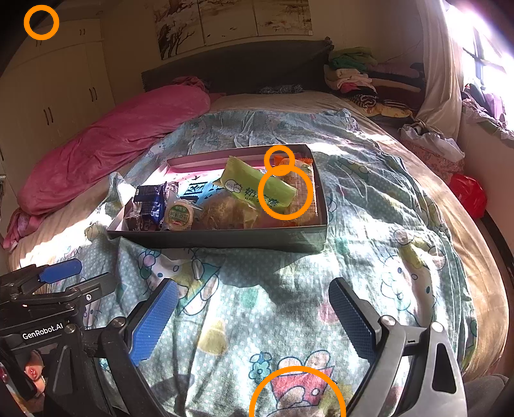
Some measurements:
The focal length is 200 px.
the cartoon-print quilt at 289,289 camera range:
7 in
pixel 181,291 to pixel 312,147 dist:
16 in
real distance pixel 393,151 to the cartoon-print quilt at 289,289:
18 in
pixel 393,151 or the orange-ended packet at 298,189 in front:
the orange-ended packet at 298,189
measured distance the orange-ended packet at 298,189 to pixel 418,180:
11 in
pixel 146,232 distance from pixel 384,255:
11 in
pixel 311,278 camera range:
7 in
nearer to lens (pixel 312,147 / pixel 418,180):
pixel 418,180
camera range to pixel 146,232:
8 in
